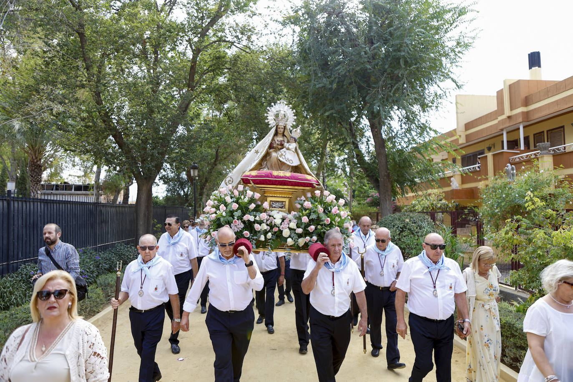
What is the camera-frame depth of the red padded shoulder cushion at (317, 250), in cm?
447.3
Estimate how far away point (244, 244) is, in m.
4.516
